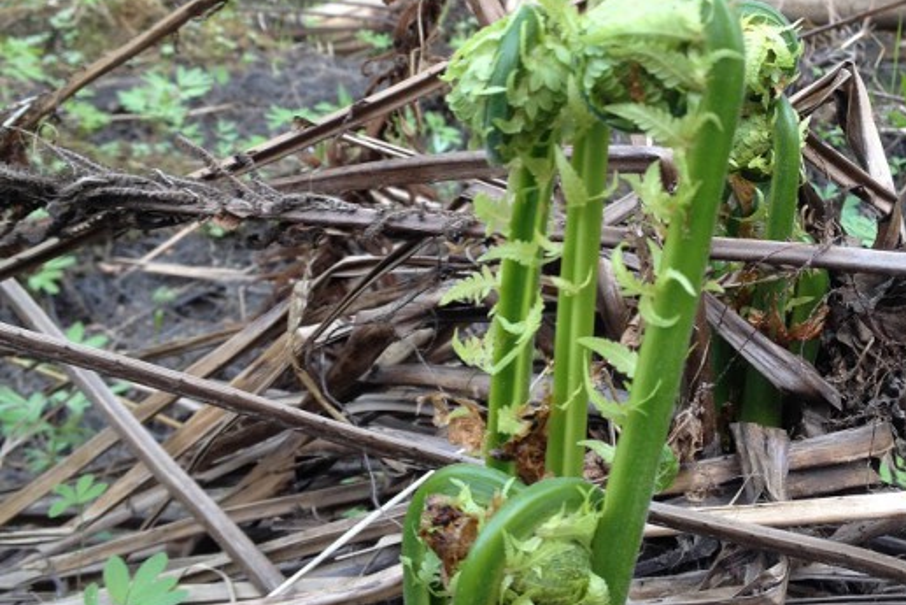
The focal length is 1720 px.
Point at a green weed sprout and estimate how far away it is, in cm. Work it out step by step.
Location: (771, 190)
Opposite edges: (761, 0), (775, 425)
Size in the image = √((775 − 761)² + (425 − 0)²) = 425 px
Physical size ≈ 15.2 cm
Depth = focal length × physical size / size in the image = 1720 × 15.2 / 425 = 61.5 cm
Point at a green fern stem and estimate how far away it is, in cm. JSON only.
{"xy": [654, 367], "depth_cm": 45.8}
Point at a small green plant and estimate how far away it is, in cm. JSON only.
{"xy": [123, 598], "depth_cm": 67.4}
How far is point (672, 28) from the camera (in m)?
0.416
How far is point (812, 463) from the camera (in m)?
0.642
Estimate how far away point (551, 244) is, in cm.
48.8
